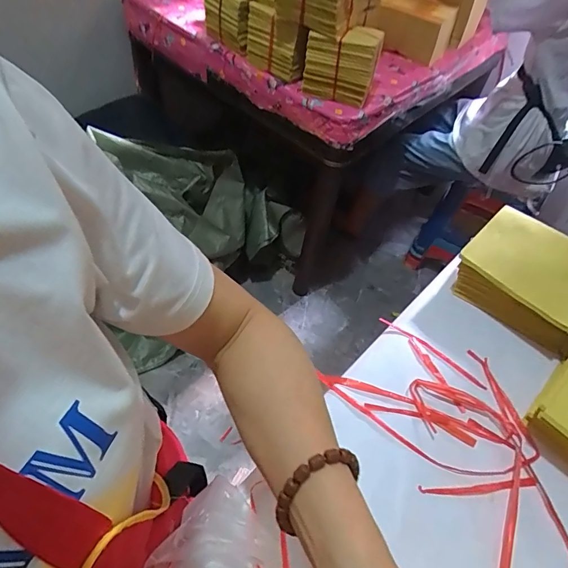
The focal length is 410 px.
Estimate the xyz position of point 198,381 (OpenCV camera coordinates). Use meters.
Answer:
(-0.293, 0.334, 1.421)

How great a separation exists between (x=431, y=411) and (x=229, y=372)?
312 mm

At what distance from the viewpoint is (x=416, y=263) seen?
1819 mm

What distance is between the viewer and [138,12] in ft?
4.424

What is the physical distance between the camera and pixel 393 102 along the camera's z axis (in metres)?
1.119

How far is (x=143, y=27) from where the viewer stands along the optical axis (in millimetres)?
1374

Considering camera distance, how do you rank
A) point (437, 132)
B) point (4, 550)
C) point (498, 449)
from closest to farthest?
point (4, 550) → point (498, 449) → point (437, 132)

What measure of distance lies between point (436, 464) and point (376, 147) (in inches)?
46.09

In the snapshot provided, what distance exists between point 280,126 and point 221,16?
0.326 metres

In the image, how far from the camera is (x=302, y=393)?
28.1 cm

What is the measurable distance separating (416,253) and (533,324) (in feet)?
4.215

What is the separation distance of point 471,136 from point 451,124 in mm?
239

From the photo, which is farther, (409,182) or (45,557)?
(409,182)

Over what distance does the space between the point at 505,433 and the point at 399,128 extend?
1189 millimetres

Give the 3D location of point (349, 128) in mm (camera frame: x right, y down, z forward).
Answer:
(168, -398, 1059)

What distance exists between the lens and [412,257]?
1.843 m

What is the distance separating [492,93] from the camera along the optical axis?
4.381 ft

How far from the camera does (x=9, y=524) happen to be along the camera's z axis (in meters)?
0.166

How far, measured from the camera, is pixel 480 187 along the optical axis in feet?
4.713

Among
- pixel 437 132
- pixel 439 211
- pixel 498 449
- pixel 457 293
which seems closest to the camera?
pixel 498 449

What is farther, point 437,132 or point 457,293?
point 437,132

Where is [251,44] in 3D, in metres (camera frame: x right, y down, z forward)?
(-0.088, -0.648, 1.120)
